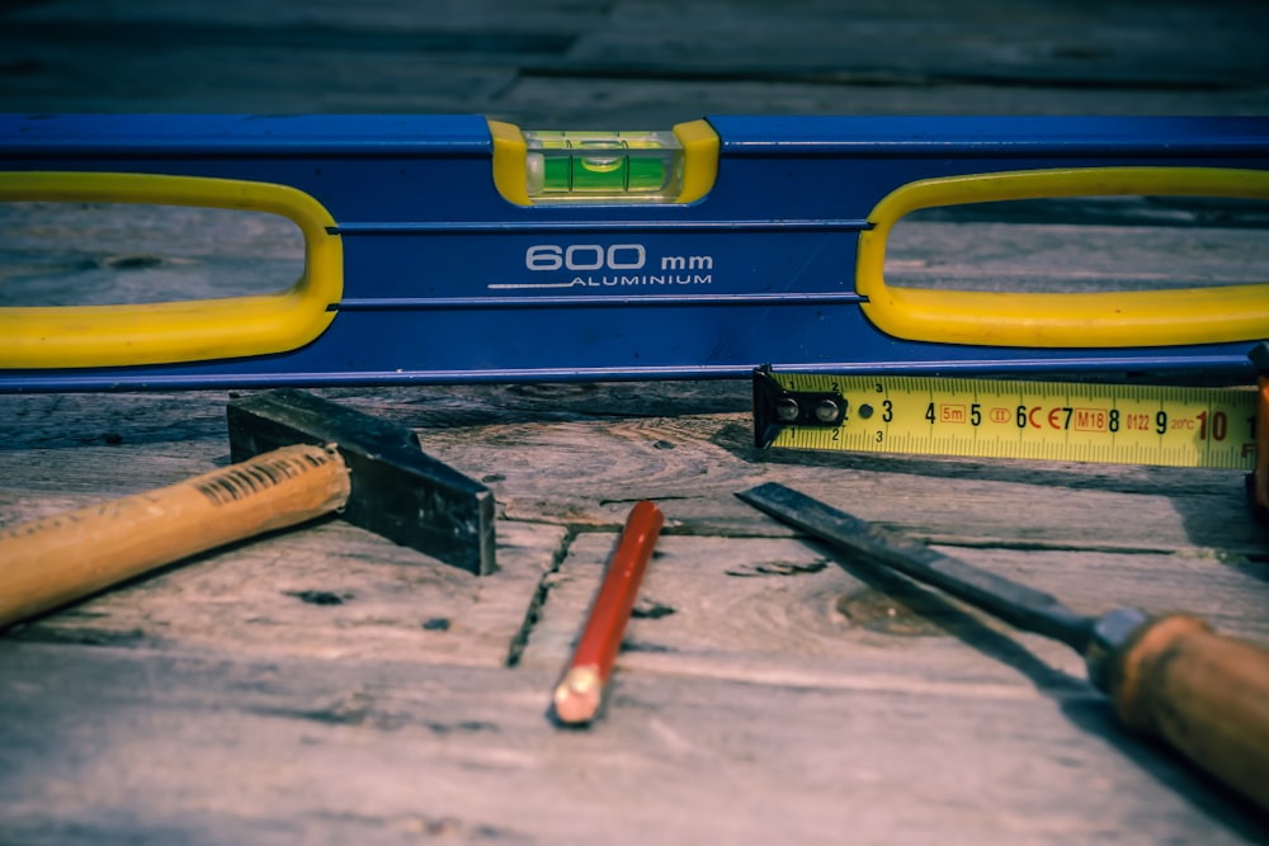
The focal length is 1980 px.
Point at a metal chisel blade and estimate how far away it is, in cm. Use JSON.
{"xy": [927, 566], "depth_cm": 37.0}
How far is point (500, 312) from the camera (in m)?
0.45
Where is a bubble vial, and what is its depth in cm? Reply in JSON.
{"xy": [603, 166], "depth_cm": 45.0}
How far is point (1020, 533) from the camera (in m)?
0.41
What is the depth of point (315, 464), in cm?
39.5
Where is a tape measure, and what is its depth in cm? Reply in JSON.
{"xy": [1009, 417], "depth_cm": 43.6}
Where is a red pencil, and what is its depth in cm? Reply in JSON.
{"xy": [608, 617], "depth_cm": 35.6}
